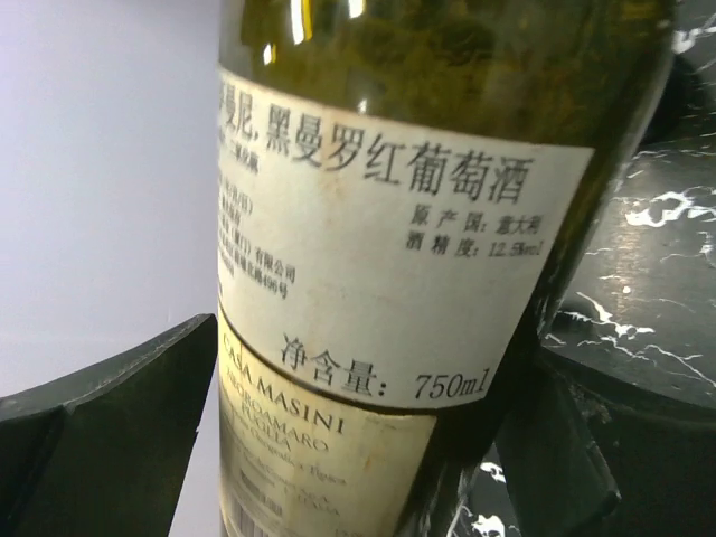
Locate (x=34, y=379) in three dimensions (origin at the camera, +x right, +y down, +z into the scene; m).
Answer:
(-0.425, 0.145, 0.583)

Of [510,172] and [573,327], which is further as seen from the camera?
[573,327]

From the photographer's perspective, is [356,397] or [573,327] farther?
[573,327]

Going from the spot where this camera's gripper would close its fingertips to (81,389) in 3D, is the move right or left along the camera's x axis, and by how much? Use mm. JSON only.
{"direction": "left", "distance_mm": 49}

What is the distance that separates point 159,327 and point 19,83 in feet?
1.209

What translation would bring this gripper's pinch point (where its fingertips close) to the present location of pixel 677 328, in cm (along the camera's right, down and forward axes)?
(23.3, 2.1, 15.5)

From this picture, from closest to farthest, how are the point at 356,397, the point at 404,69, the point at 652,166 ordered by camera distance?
1. the point at 404,69
2. the point at 356,397
3. the point at 652,166

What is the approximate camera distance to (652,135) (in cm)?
33.2

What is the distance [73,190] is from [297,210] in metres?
0.653

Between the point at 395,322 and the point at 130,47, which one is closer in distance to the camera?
the point at 395,322

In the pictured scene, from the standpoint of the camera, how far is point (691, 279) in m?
0.301

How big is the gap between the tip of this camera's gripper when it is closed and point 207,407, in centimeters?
62.5

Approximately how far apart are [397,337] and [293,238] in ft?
0.075

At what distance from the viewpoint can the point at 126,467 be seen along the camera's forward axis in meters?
0.089

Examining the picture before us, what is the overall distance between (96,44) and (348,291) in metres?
0.709

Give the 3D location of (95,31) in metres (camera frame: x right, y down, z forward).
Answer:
(-0.350, -0.331, 0.596)

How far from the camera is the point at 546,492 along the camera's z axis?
95 mm

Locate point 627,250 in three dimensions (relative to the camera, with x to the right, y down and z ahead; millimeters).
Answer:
(217, -17, 339)

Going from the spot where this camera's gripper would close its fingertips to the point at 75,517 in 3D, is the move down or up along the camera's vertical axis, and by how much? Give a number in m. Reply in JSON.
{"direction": "down", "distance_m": 0.024}

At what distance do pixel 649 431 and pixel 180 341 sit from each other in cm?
10.3

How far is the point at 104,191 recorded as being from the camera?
2.009 ft

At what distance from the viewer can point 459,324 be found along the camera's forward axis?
0.071m

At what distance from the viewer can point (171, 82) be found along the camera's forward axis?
646mm

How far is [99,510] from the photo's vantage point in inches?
3.15

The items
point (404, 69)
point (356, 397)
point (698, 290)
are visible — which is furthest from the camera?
point (698, 290)

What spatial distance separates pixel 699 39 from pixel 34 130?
71.5cm

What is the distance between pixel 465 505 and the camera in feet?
1.455
